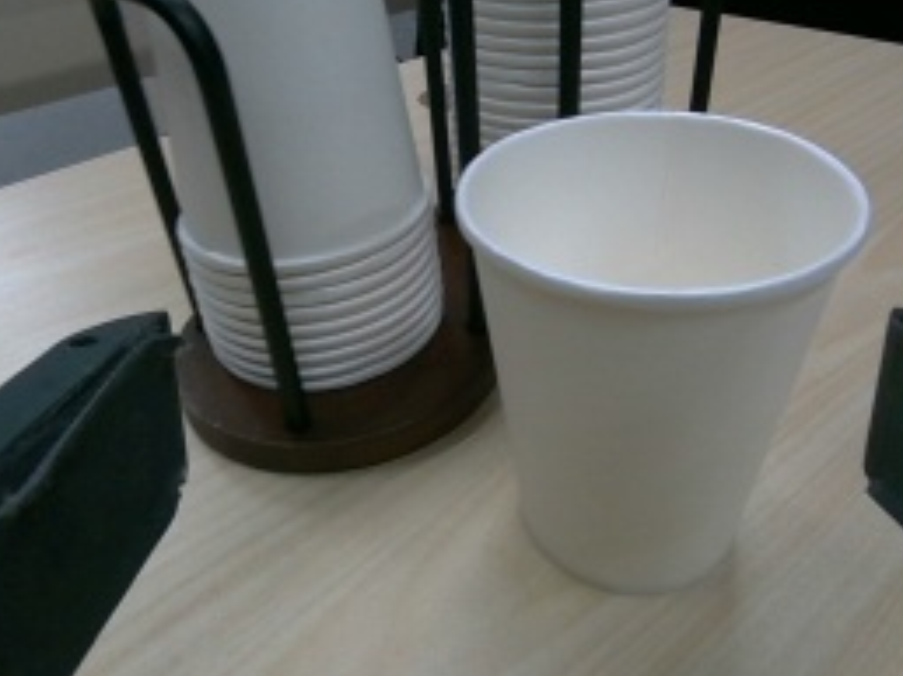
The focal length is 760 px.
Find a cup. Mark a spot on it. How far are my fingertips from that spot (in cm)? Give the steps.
Where the fingertips would meet: pixel (530, 334), depth ~ 11.4 cm
Cup: pixel (659, 338), depth ~ 12.2 cm
Forward = object depth - fingertip depth = 12.2 - 11.4 = 0.8 cm
Right of the fingertips ~ 2.2 cm
Down from the fingertips ~ 0.1 cm
Total distance = sqrt(forward**2 + right**2 + down**2) = sqrt(0.8**2 + 2.2**2 + 0.1**2) = 2.3 cm
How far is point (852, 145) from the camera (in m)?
0.362
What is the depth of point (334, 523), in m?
0.191
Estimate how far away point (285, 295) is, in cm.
19.6
